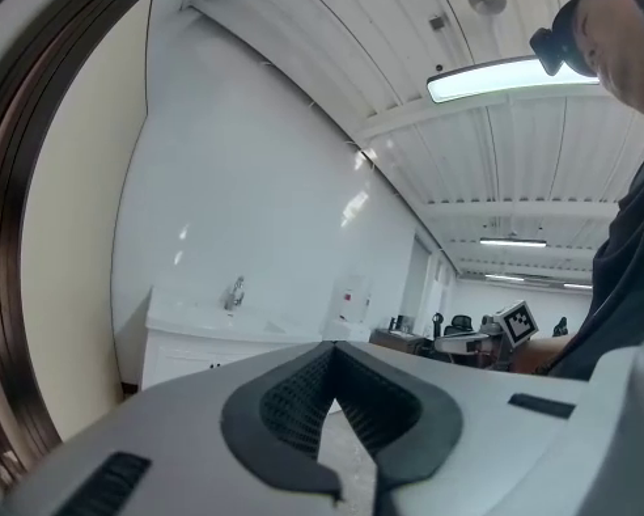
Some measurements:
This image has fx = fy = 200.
> Calculate the distance from the cabinet located at (195, 352) to point (340, 189). Round it.
1.9 m
> Order point (296, 266) and point (340, 189) by distance to the camera: which is closest?
Point (296, 266)
> the cabinet located at (195, 352) further than 1.5 m from cam
Reply YES or NO.
NO
